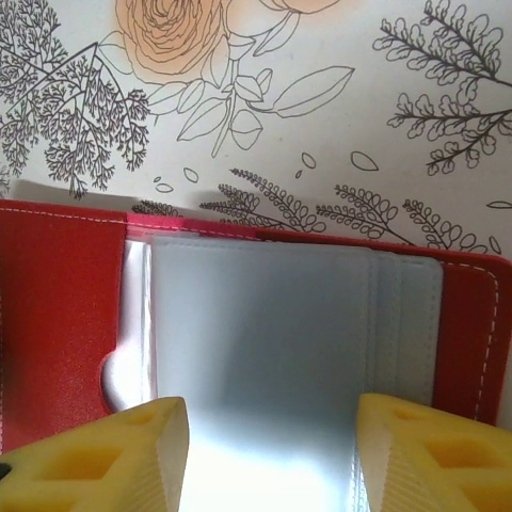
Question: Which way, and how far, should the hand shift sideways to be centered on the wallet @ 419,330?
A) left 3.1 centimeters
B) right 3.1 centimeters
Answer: B

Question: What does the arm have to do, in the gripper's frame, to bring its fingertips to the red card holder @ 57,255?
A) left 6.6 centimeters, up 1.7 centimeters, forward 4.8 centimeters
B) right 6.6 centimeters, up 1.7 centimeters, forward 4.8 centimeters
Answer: A

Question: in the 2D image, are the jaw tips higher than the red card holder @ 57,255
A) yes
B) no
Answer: B

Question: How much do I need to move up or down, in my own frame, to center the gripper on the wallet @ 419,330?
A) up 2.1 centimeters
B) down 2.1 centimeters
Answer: A

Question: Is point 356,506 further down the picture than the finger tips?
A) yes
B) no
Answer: A

